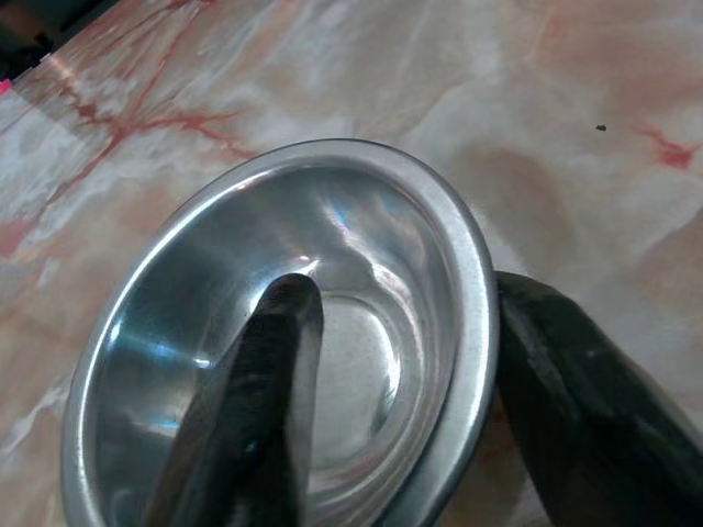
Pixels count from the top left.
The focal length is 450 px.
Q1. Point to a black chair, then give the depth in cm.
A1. I can't spot any black chair.

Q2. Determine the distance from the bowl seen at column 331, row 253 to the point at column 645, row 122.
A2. 10.7 centimeters

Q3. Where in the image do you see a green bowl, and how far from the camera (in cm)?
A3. I can't spot any green bowl.

